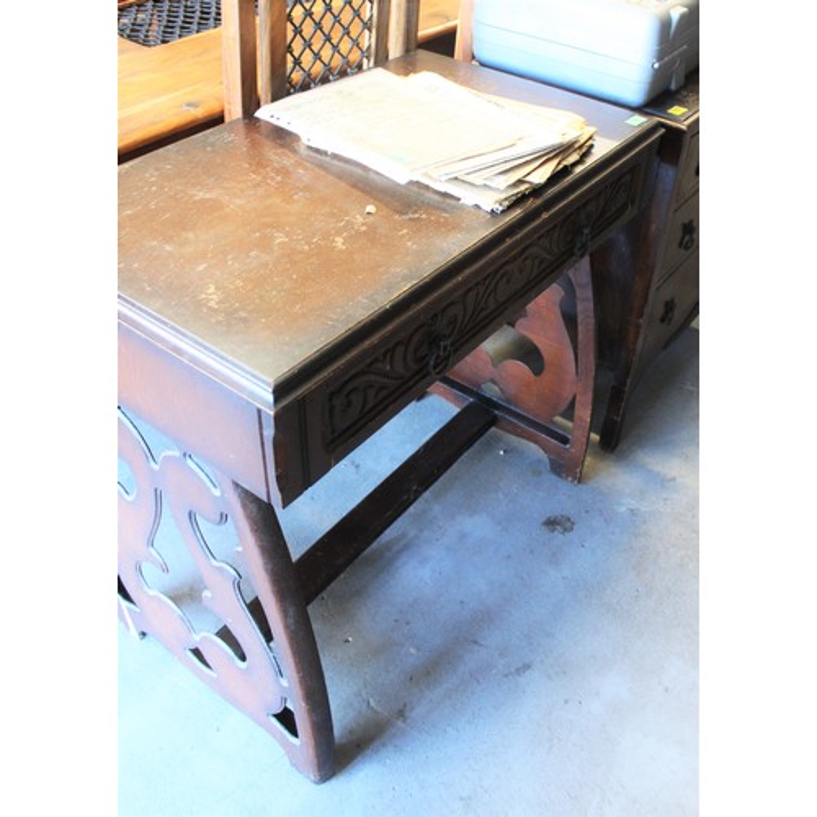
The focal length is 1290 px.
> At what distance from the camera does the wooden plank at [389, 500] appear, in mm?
The depth is 1971 millimetres.
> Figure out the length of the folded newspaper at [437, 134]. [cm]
I make the folded newspaper at [437, 134] about 39.5 centimetres.
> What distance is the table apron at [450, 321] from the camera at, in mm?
About 1464 millimetres from the camera.
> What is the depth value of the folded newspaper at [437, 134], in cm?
Somewhere near 157.1 centimetres.
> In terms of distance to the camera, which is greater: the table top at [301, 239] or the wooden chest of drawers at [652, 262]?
It's the wooden chest of drawers.
